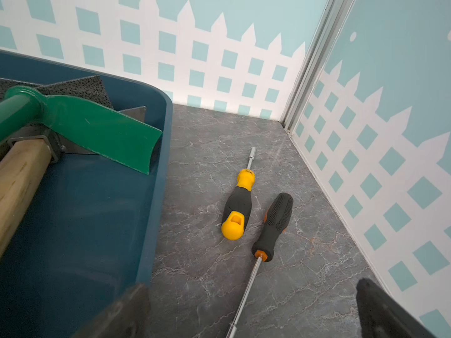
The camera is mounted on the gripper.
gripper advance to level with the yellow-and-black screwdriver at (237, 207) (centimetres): 14
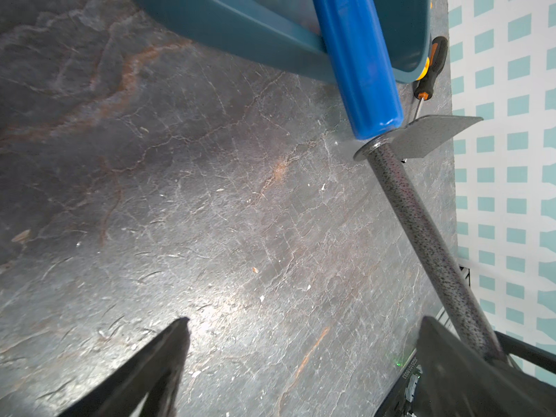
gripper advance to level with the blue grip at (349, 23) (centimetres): 7
